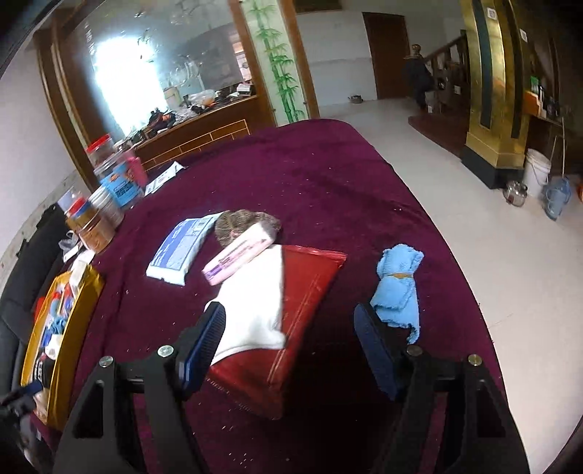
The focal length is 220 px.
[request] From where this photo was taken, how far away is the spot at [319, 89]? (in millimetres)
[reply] Somewhere near 3388 mm.
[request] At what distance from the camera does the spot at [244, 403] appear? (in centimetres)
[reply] About 13.1 cm from the camera.
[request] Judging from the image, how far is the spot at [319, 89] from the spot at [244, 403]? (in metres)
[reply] Roughly 4.453 m.
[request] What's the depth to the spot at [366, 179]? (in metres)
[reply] Approximately 0.315 m.
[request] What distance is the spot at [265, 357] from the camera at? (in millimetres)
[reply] Close to 150 mm.
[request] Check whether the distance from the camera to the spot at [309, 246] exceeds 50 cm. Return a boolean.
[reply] False
